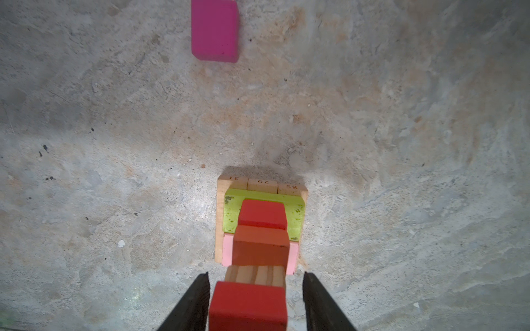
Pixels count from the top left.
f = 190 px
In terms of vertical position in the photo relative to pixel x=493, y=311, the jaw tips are further up.
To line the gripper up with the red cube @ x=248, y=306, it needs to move 0.2cm left.
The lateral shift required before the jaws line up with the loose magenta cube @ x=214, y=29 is 2.5cm left.
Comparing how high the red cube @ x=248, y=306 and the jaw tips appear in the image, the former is lower.
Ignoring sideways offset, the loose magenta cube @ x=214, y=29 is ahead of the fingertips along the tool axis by 9.1cm.
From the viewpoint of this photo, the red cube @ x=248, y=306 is 7.3cm away.
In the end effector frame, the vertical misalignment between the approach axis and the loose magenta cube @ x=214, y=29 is 11.5cm up.
